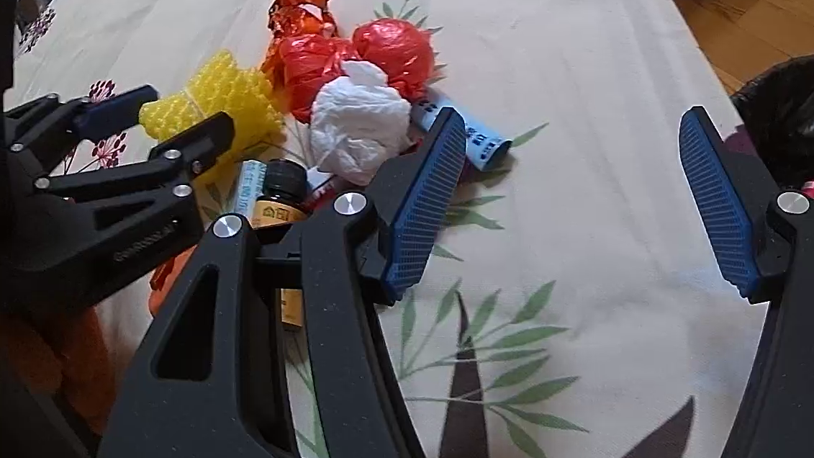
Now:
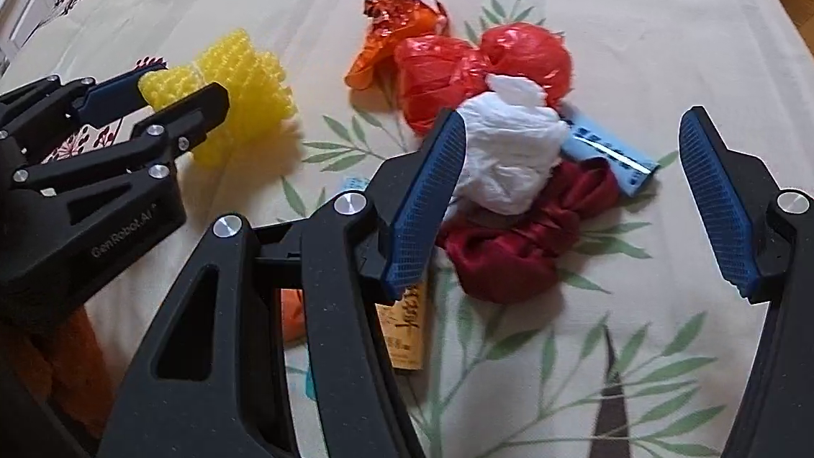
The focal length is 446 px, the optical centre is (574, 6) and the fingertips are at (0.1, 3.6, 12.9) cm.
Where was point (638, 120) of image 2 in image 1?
[499, 102]
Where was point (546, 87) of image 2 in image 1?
[403, 72]
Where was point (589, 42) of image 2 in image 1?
[463, 33]
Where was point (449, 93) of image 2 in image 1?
[319, 82]
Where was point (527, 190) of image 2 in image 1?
[372, 161]
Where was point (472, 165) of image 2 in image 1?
[328, 139]
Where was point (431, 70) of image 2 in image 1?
[305, 63]
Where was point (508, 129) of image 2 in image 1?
[352, 106]
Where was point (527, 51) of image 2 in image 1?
[388, 42]
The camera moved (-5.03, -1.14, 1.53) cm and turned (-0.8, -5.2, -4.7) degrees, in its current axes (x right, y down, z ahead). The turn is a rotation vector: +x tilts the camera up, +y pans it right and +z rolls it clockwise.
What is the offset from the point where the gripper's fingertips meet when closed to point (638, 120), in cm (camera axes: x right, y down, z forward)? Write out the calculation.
Same point in image 1: (499, 102)
Lens distortion: small
Corrected for the turn = (499, 102) rotated by (0.8, 5.2, 4.7) degrees = (533, 90)
Parallax in x = 533 − 638 = -105 px
Pixels from centre = 533 − 574 = -41 px
Depth = (focal length × move right − pixels from centre × move ahead) / parallax = (446 × (-5.03) − (-41) × 1.53) / (-105) = (-2243.38 − (-62.73)) / (-105) = -2180.65 / (-105) = 20.8 cm
Right of the camera ≈ 3.1 cm
Down from the camera ≈ 5.5 cm
Offset = (right, down, depth) − fingertips = (3.1, 5.5, 20.8) − (0.1, 3.6, 12.9) = (3.0, 1.9, 7.9) cm
Between the fingers? no
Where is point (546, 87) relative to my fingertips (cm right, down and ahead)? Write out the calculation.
Same point in image 1: (403, 72)
Lens distortion: too large to triangulate
Depth ≈ 18.4 cm
Right of the camera = (x − centre x) × depth / focal length = (546 − 574) × 18.4 / 446 = -1.2 cm
Down from the camera = (y − centre y) × depth / focal length = (87 − 6) × 18.4 / 446 = 3.3 cm
Offset = (right, down, depth) − fingertips = (-1.2, 3.3, 18.4) − (0.1, 3.6, 12.9) = (-1.3, -0.3, 5.5) cm
Between the fingers? no
